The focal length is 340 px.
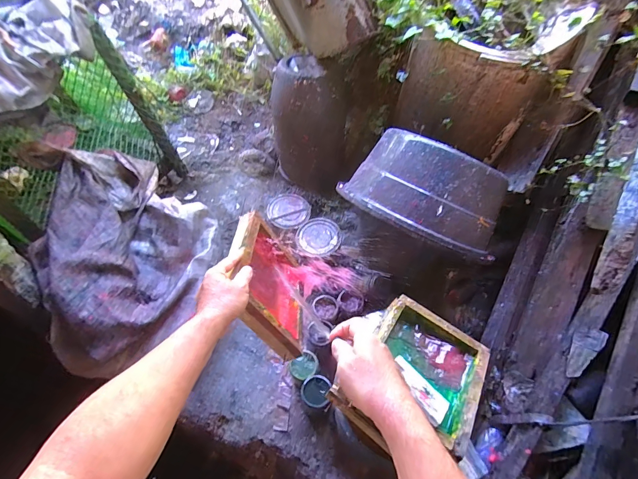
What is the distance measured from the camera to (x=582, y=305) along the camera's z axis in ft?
3.51

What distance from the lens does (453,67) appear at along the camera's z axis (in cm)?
109.6

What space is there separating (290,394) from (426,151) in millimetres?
904

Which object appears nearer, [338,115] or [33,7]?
[33,7]

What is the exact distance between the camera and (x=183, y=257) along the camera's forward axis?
1218 mm

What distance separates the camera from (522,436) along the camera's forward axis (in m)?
0.99

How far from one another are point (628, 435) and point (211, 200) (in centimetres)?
168.9

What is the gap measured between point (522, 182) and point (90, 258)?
1382 millimetres

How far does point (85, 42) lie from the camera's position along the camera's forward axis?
1018mm

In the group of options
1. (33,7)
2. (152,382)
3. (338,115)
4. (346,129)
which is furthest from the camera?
(346,129)

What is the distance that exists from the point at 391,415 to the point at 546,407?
35.85 inches

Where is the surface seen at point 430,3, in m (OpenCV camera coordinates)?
(0.380, -0.808, 1.163)

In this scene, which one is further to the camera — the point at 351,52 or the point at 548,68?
the point at 351,52

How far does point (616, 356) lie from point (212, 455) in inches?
55.91

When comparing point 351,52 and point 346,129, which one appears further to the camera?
point 346,129

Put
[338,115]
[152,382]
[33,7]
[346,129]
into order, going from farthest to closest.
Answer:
[346,129] → [338,115] → [33,7] → [152,382]

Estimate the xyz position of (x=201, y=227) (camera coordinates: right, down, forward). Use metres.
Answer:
(-0.433, -0.043, 1.255)

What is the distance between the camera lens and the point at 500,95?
3.666 ft

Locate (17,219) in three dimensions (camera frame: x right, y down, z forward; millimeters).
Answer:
(-989, -66, 1116)

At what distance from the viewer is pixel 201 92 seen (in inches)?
82.16

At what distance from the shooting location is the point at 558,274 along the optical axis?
3.705 ft

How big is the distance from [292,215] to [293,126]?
0.38 m

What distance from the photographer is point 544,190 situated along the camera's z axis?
1322 millimetres
